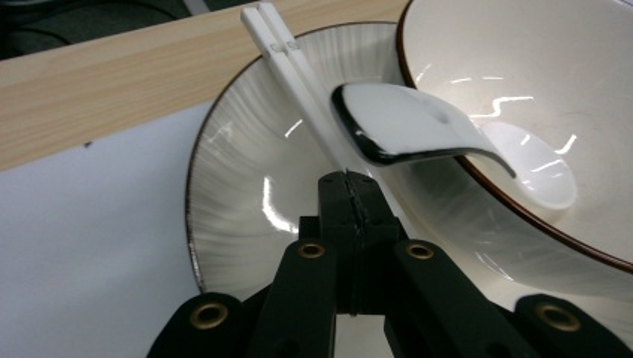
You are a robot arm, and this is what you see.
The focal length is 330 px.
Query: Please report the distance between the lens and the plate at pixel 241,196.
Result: About 4.9 inches.
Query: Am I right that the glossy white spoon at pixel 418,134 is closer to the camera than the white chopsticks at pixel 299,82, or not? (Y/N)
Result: Y.
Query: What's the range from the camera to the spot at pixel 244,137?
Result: About 5.3 inches.
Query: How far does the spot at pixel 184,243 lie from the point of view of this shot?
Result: About 5.1 inches.
